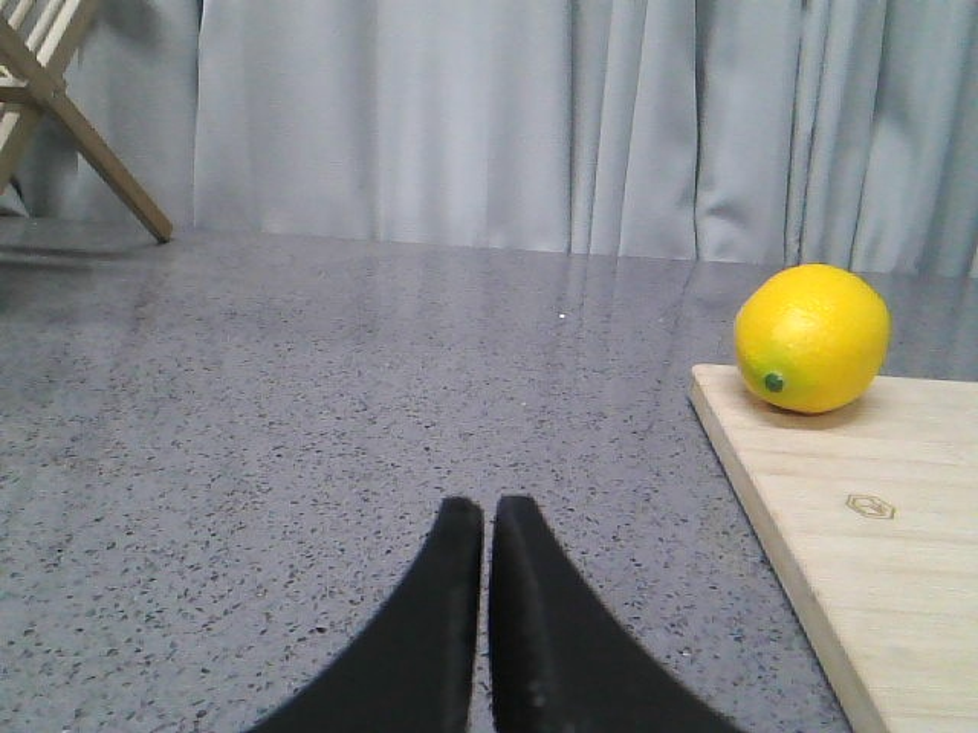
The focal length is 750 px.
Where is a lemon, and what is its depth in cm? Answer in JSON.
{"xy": [813, 329], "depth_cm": 33.6}
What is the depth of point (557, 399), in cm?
40.9
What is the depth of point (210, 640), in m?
0.233
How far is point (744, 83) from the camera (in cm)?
67.5
